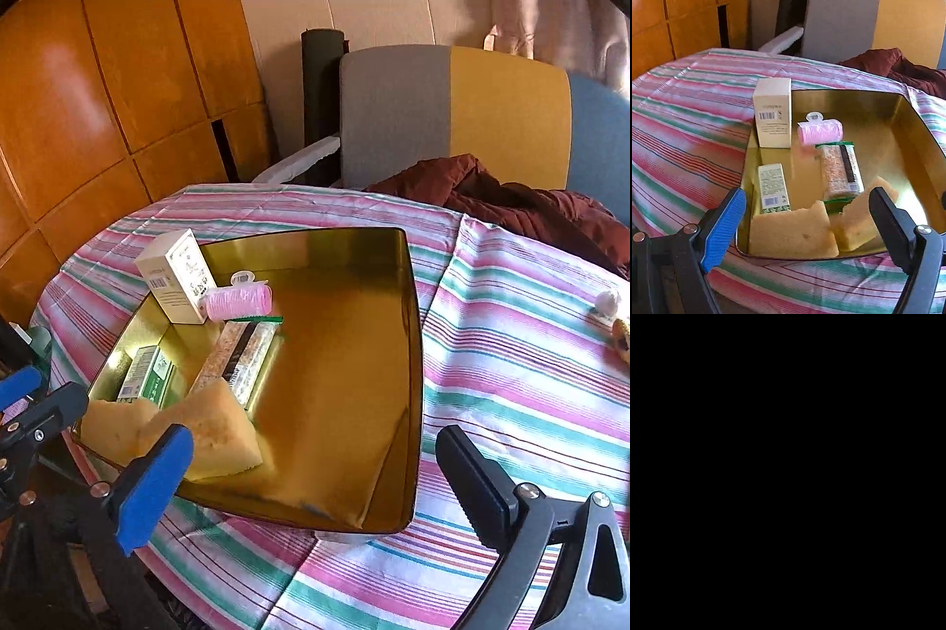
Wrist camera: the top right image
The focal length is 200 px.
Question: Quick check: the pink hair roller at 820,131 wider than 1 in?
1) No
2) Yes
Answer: 2

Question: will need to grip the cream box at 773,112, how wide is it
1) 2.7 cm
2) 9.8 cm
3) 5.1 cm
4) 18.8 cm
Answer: 3

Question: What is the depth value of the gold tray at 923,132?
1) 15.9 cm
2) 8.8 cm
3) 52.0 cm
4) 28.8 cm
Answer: 4

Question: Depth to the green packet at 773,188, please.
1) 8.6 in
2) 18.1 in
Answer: 1

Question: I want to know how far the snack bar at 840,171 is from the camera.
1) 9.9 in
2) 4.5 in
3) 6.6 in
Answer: 1

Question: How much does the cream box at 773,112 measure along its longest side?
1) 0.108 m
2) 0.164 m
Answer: 1

